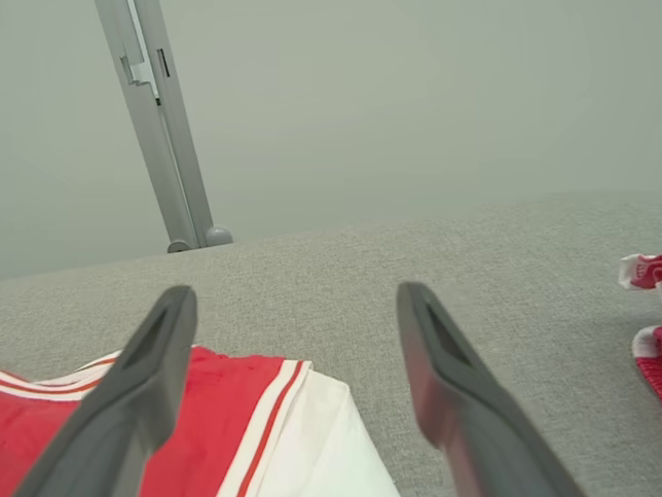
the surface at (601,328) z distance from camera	29.7 centimeters
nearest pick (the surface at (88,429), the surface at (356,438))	the surface at (88,429)
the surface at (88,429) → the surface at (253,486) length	14.8 centimeters
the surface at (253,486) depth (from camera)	19.9 centimeters
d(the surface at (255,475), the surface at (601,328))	21.0 centimeters
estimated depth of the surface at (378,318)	31.8 centimeters
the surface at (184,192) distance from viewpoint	71.7 centimeters
